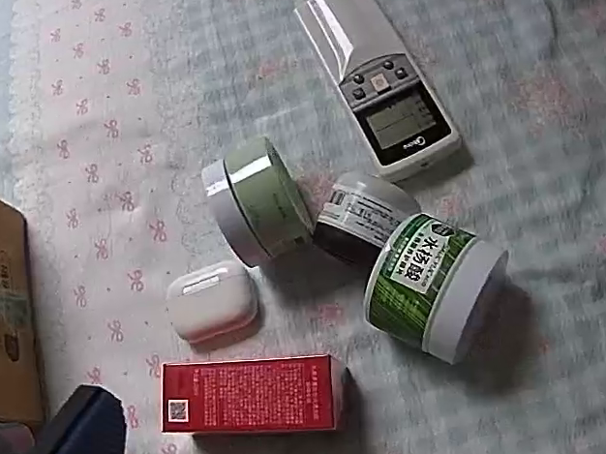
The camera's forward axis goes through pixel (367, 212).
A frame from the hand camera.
What is the camera-relative position of the green label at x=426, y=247, in cm, with the axes x right, y down, z forward?
Answer:
(2.8, 1.1, 30.4)
